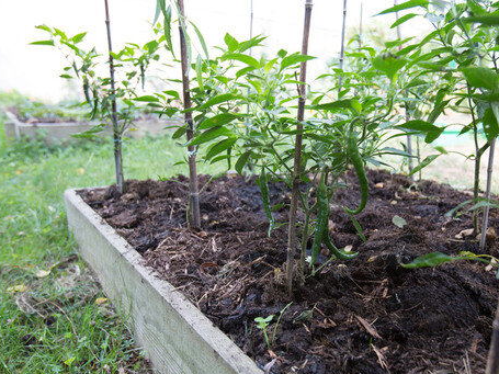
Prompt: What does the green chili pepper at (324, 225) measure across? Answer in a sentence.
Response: My estimate is 1.7 cm.

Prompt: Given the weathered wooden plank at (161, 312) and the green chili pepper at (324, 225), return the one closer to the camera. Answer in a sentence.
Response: The green chili pepper is nearer.

